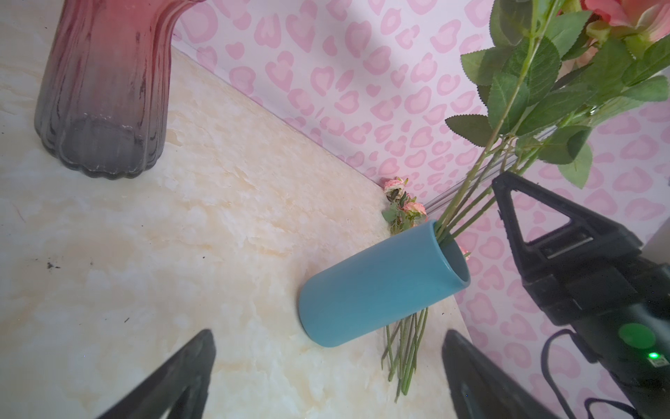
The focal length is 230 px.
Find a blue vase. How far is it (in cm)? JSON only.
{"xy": [403, 274], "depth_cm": 24.3}
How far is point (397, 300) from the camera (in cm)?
25.2
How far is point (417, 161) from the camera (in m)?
0.79
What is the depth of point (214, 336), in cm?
25.6
